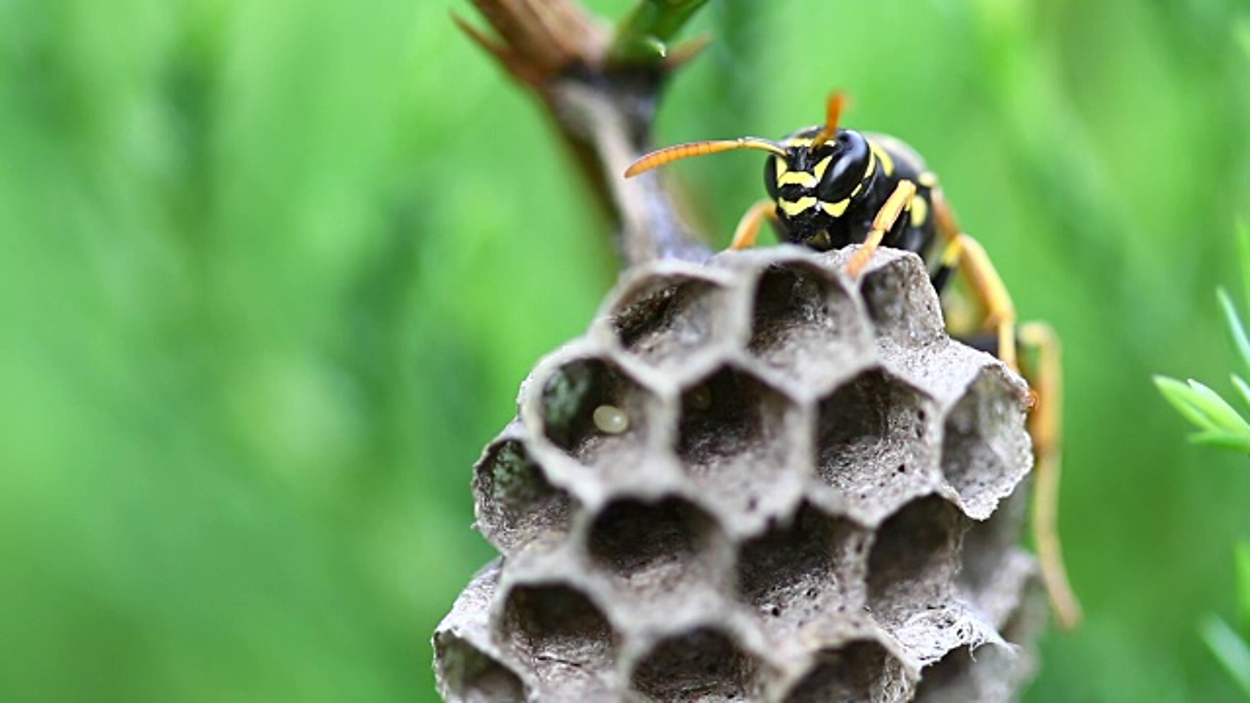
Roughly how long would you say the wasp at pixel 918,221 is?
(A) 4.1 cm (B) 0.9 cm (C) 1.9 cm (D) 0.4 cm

(C) 1.9 cm

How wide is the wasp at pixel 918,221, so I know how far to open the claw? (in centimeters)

0.4 cm

